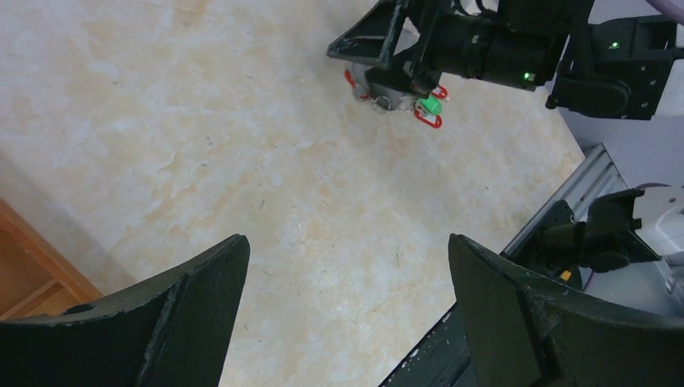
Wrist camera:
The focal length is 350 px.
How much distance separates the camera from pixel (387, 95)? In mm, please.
452 mm

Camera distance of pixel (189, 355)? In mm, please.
94 mm

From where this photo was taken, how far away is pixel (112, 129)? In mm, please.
315 mm

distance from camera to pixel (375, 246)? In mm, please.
411 mm

